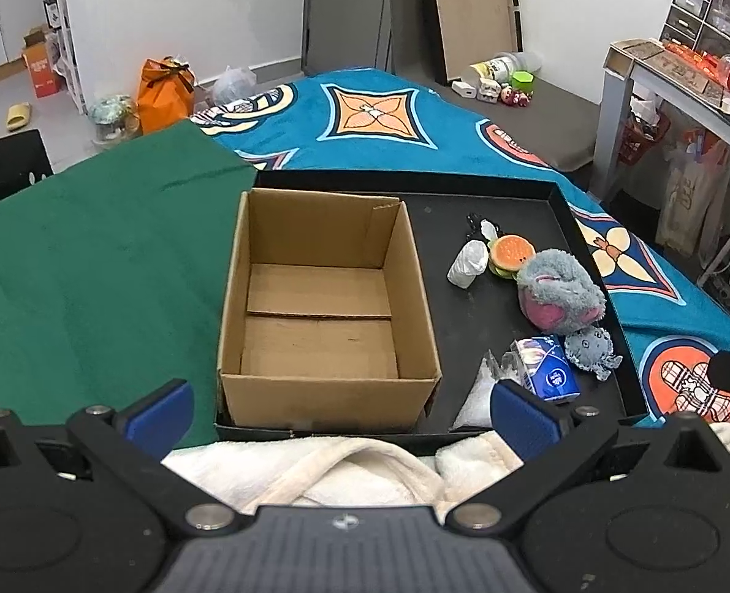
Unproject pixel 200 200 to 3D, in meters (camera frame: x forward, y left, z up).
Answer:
(0.542, 0.207, 0.120)

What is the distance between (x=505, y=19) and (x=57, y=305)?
1142 mm

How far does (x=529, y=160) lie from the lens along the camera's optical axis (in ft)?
2.149

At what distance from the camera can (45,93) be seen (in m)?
1.517

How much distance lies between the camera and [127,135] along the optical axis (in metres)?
1.264

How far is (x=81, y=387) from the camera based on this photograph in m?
0.363

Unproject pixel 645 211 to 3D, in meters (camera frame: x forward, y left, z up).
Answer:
(0.938, -0.678, 0.194)

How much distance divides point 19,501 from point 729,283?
1.109 m

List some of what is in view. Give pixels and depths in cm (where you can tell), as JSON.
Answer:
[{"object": "empty cardboard box", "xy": [325, 307], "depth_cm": 43.3}, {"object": "black tray", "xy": [503, 209], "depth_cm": 57.0}, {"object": "small grey plush octopus", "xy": [592, 350], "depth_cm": 42.6}, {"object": "blue patterned blanket", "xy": [380, 111], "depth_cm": 71.5}, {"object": "cream towel", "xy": [350, 473], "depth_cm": 28.3}, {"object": "clear plastic bag", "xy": [482, 387]}]

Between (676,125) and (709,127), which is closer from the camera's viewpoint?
(709,127)

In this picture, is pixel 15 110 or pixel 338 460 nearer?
pixel 338 460

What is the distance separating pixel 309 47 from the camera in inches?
67.05

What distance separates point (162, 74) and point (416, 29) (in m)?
0.855

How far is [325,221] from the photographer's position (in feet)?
1.397

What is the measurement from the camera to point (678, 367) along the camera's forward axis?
445 mm

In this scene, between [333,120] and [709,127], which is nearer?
[709,127]

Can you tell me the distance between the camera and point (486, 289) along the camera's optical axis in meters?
0.486

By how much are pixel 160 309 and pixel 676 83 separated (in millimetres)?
691
